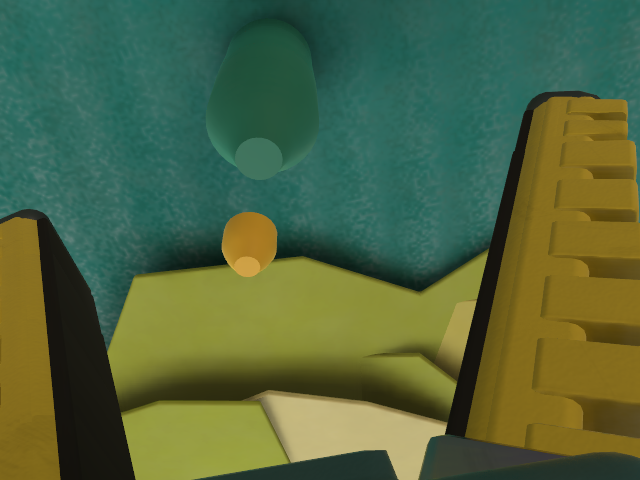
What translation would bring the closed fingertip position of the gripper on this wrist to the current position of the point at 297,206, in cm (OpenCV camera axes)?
(-1.2, -2.0, 35.4)

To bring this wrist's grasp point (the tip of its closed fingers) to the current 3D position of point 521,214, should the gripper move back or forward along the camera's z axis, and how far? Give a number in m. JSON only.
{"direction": "back", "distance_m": 0.046}

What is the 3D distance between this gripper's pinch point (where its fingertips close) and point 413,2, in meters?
0.312

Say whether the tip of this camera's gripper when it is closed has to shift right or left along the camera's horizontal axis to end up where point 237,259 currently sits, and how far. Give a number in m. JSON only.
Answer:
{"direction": "left", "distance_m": 0.024}

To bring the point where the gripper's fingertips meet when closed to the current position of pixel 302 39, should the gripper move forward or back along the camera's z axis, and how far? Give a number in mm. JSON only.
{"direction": "forward", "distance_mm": 266}

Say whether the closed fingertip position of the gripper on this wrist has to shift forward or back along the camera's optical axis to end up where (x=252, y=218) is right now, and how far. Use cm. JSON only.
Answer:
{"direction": "forward", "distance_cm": 9.8}

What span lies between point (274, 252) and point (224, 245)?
0.065 feet

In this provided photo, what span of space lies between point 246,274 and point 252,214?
2.5cm

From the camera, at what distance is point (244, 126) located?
30.3cm

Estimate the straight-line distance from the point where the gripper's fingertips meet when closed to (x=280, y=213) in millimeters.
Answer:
358

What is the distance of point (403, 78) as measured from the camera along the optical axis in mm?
434

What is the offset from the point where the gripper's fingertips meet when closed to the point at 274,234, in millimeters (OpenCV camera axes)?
(-11, 6, 101)

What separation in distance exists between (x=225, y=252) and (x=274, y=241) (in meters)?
0.020

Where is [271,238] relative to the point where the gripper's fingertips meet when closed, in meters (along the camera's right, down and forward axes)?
(-0.012, 0.007, 0.097)

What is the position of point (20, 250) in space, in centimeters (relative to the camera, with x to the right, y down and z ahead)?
(-6.1, 0.2, 12.1)

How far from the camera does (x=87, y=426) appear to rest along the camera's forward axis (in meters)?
0.087

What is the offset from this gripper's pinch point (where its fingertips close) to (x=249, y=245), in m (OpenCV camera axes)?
(-0.020, 0.010, 0.089)

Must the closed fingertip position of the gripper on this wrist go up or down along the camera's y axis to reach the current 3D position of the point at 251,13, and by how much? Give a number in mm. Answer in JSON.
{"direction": "up", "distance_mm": 145}

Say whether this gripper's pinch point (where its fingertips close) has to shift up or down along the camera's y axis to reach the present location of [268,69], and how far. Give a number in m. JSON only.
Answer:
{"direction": "up", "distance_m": 0.083}

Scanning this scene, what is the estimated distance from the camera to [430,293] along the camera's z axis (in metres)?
0.532
